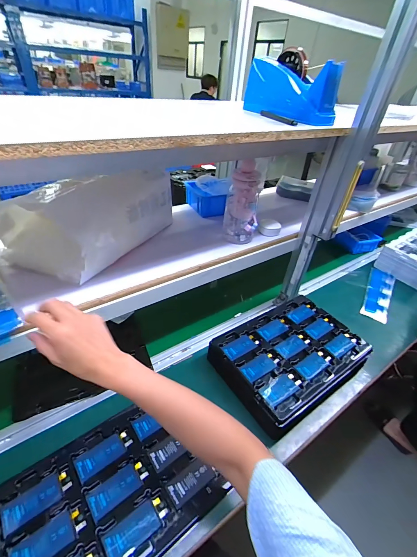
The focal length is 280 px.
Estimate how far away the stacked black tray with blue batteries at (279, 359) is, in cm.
68.4
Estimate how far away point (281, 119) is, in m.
0.553
